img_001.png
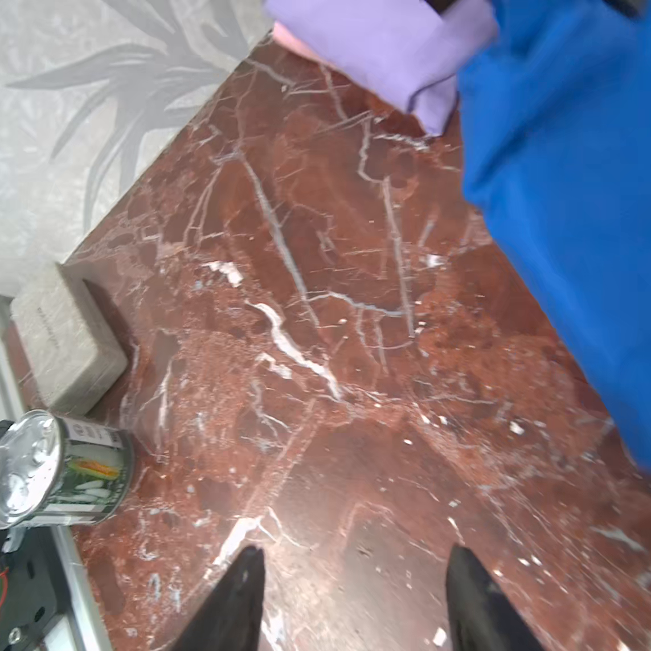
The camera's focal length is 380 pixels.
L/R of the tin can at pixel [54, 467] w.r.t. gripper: left
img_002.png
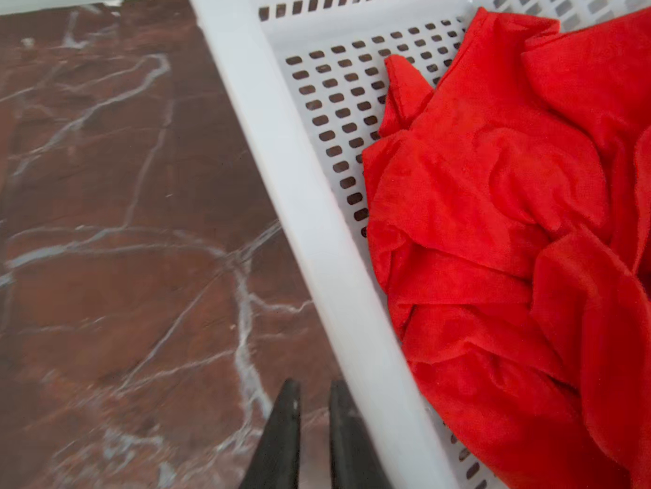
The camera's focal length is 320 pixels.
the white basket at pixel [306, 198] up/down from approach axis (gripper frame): 54 millimeters up
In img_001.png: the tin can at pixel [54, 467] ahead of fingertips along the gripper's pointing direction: 139 millimeters
